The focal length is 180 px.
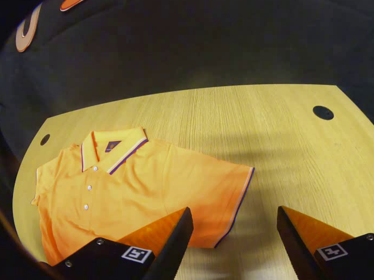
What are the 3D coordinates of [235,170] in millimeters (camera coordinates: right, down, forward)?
(71, 53, 246)

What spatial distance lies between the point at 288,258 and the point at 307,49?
468mm

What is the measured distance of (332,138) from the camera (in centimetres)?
23.9

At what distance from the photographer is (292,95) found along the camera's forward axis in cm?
35.0

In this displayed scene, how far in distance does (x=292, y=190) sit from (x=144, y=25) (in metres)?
0.441

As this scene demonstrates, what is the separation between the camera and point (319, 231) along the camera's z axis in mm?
75

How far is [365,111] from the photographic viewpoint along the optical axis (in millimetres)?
333

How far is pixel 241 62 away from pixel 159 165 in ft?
1.020

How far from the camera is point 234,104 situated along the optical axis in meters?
0.361

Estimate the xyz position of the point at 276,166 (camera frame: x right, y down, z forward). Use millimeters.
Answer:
(134, 47, 234)

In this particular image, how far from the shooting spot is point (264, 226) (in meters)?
0.177

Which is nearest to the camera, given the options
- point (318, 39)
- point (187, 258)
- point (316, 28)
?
point (187, 258)

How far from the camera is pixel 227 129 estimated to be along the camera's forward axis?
310 millimetres

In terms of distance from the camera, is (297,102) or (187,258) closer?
(187,258)

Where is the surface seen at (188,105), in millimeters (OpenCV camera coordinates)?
(2, -91, 393)

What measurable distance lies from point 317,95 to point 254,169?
307 mm

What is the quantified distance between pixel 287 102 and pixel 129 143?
35.6 cm

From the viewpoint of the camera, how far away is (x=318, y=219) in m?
0.158

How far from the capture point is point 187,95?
425 millimetres

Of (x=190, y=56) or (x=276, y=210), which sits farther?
(x=190, y=56)

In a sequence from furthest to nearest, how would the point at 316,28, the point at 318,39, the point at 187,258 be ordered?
the point at 318,39, the point at 316,28, the point at 187,258

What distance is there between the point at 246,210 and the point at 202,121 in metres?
0.210

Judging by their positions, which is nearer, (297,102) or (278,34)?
(278,34)
